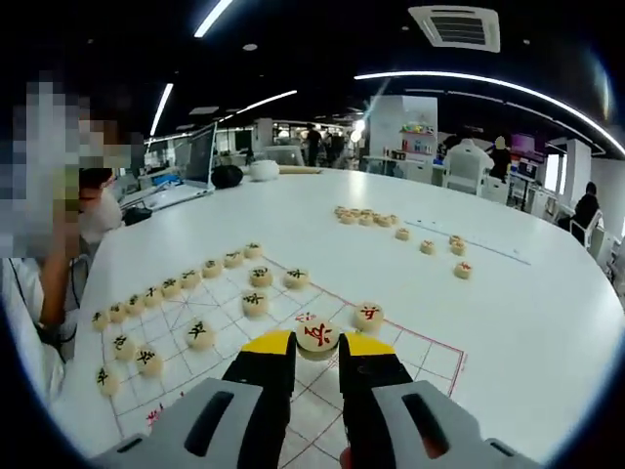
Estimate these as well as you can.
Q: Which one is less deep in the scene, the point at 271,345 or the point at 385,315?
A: The point at 271,345.
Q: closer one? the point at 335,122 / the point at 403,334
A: The point at 403,334.
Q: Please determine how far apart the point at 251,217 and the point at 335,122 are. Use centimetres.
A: 541.7 cm.
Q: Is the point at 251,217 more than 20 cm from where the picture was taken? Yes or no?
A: Yes.
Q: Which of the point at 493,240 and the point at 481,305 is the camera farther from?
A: The point at 493,240.
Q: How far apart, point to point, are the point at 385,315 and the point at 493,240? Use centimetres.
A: 33.7 cm.
